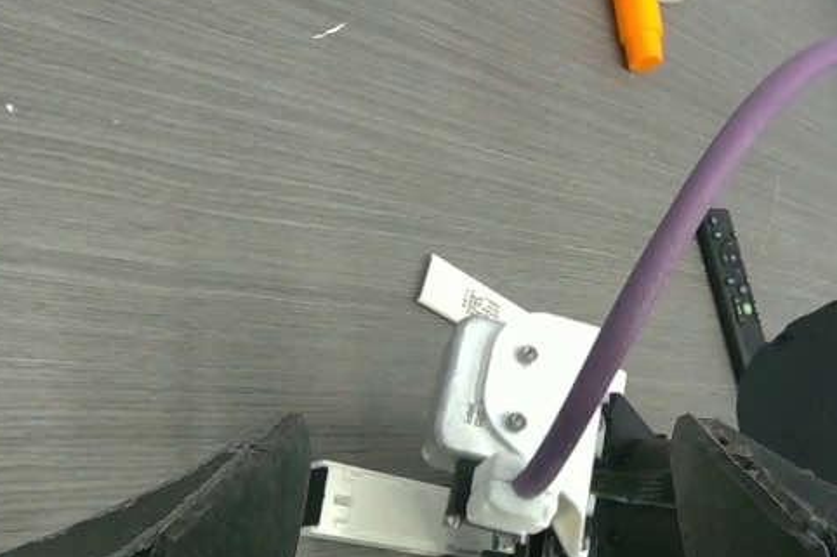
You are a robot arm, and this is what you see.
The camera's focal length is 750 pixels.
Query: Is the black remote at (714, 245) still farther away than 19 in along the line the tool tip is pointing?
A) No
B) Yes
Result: A
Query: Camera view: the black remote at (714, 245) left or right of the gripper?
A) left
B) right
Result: B
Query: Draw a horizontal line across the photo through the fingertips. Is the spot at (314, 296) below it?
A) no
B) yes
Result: A
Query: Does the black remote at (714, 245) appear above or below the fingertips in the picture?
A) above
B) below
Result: A
